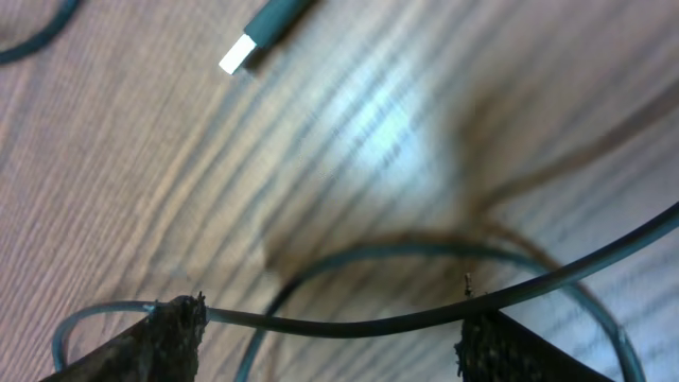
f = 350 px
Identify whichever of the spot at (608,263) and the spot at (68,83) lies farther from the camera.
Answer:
My answer is the spot at (68,83).
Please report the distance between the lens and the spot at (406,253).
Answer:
About 0.11m from the camera.
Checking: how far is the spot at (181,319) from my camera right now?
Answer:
Maybe 0.08m.
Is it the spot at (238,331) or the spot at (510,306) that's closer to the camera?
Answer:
The spot at (510,306), by the look of it.
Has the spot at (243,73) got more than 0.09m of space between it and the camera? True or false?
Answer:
True
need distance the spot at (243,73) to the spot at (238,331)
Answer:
It's about 0.10m.
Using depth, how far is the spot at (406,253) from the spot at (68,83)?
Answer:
roughly 0.16m
